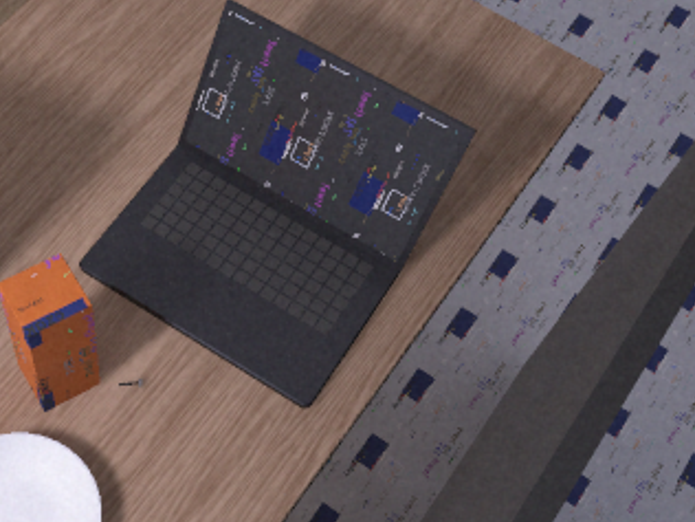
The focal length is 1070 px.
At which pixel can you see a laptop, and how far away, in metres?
[280,205], 1.330 metres

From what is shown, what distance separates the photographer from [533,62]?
1.52 m

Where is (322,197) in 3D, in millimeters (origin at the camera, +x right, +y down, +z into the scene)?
(-31, -77, 1307)

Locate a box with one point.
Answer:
[51,331]

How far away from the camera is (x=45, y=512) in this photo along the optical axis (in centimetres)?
110.0

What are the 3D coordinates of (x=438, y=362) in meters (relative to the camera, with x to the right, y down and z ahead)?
(0.177, 0.200, 2.158)

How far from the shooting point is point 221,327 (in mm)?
1234

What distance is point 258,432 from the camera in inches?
46.86

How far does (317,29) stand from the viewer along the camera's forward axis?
1.50m

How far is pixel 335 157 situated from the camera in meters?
1.28

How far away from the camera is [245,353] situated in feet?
4.01

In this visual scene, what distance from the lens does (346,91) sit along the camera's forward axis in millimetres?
1242
